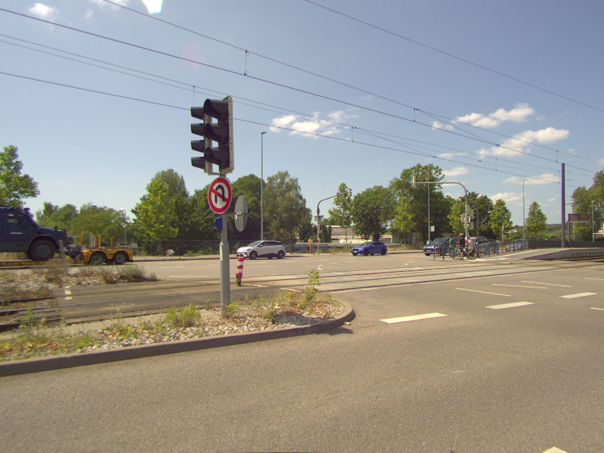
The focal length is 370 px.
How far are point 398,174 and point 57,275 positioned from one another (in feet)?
233

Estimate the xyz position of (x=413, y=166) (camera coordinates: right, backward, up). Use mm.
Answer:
(22562, -76485, 11655)

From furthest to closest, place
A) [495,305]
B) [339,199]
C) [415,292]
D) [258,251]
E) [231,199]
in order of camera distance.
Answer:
[339,199]
[258,251]
[415,292]
[495,305]
[231,199]

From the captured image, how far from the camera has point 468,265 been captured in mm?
17605

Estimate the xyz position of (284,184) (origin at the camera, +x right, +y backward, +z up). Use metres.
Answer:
(-3.43, -72.69, 7.93)

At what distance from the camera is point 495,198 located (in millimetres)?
70162

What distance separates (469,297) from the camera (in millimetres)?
8525

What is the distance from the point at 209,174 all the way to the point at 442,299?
5.62m

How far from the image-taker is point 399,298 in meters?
8.31

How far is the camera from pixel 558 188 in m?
39.9

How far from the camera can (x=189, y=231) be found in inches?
2314

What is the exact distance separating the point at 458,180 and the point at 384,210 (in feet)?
169

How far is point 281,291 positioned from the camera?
7.91 m

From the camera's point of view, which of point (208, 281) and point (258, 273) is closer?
point (208, 281)

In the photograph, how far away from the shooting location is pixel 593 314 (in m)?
7.05

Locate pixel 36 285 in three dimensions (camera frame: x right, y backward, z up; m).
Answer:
(-7.46, -10.07, -1.58)

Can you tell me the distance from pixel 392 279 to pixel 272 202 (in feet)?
202

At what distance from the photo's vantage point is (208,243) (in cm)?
5955

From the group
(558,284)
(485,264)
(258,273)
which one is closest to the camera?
(558,284)

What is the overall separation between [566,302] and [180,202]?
56.6 meters

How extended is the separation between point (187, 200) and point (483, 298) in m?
55.2

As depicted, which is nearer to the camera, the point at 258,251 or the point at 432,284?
the point at 432,284

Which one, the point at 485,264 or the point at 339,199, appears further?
the point at 339,199
